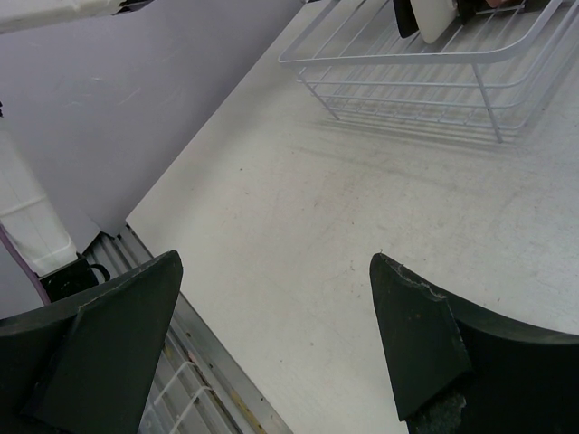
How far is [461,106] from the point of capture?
0.40 metres

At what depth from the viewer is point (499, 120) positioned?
36.5 centimetres

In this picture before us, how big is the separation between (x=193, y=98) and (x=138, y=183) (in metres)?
0.23

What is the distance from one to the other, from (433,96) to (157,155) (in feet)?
1.97

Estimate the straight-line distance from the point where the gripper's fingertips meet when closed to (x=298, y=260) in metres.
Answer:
0.27

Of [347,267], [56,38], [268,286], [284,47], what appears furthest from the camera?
[284,47]

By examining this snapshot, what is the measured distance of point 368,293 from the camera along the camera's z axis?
1.131ft

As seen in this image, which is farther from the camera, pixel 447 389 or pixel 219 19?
pixel 219 19

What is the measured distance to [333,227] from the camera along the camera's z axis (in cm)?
41.7

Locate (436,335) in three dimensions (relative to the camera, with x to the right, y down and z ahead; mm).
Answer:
(36, 28, 87)

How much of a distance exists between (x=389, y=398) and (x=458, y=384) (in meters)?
0.24

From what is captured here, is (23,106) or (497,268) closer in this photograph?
(497,268)

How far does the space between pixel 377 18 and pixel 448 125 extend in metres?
0.33

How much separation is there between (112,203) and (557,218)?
2.558 feet

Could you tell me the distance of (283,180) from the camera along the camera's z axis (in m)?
0.52

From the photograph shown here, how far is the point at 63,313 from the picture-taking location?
3.19 inches

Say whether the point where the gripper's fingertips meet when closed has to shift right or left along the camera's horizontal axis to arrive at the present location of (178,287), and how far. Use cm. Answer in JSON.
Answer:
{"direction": "left", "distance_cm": 4.0}

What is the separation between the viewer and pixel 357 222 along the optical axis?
400mm

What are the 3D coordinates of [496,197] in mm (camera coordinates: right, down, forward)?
(190, -23, 323)

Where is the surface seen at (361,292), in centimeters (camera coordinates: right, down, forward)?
(7.1, 6.9, 35.0)

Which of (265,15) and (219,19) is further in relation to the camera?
(265,15)

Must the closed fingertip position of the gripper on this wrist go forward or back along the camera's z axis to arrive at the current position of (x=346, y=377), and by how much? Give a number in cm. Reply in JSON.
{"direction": "forward", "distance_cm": 16.3}

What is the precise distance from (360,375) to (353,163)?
10.17 inches

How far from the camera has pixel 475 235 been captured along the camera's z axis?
31.6cm

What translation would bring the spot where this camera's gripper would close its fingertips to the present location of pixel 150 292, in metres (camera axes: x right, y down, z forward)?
(-0.040, 0.007, -0.033)

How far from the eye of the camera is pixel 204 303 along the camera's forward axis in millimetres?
473

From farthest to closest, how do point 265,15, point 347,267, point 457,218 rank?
point 265,15 > point 347,267 > point 457,218
